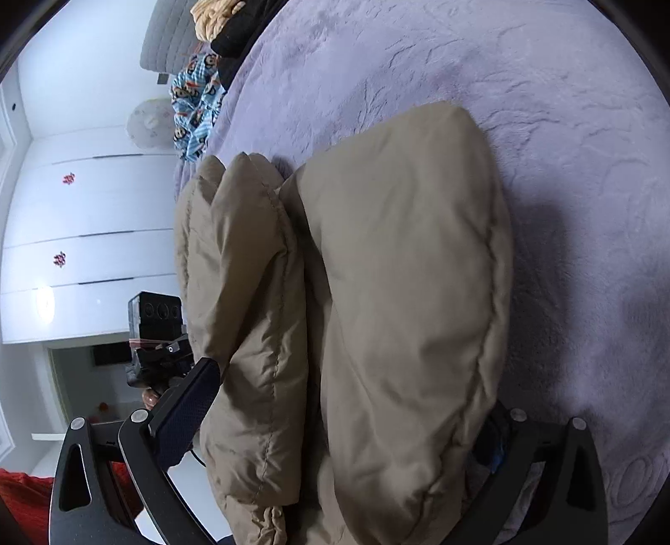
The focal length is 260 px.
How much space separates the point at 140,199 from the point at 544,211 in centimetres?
240.4

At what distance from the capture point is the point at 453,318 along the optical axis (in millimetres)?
70

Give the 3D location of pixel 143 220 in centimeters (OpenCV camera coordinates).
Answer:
(-154.3, -44.8, 166.4)

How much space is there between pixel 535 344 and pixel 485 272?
0.181 feet

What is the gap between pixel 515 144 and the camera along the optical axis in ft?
0.29

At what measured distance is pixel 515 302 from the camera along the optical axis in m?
0.10

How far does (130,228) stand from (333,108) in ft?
7.02

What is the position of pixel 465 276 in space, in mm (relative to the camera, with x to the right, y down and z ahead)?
(38, 1, 69)

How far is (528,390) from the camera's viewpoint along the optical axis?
0.276ft

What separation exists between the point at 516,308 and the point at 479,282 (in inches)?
1.97

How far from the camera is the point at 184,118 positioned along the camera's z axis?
65.3 centimetres

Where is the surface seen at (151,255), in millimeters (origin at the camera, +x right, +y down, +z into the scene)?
(-1444, -155, 1678)

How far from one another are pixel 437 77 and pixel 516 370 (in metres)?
0.17

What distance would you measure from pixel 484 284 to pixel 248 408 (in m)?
0.12

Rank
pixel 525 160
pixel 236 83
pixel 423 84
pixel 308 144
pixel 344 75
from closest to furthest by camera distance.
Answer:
1. pixel 525 160
2. pixel 423 84
3. pixel 344 75
4. pixel 308 144
5. pixel 236 83

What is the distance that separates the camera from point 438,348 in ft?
0.23

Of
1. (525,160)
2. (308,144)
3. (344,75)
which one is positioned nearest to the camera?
(525,160)

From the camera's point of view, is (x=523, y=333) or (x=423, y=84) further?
(x=423, y=84)

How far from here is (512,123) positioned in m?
0.09

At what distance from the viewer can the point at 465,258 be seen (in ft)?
0.23

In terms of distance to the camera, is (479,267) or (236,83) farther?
(236,83)

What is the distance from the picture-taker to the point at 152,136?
154.4 cm

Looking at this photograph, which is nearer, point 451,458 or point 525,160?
point 451,458
